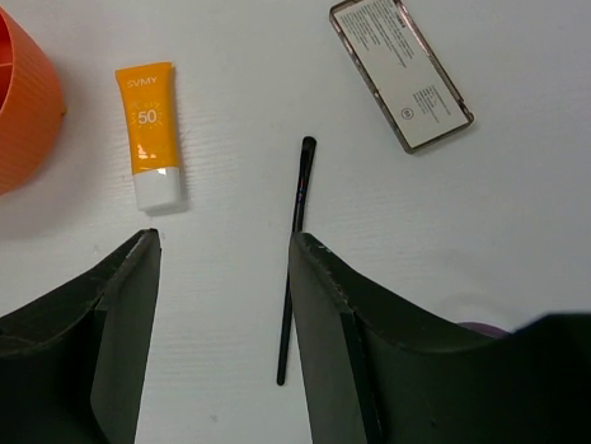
(1) To slide the orange tube away from the centre of the photo, which side of it should I push, left or right?
Solution: right
(2) Pushing the orange tube from its right side in the image, would it travel toward the edge or the middle of the photo?
Solution: the edge
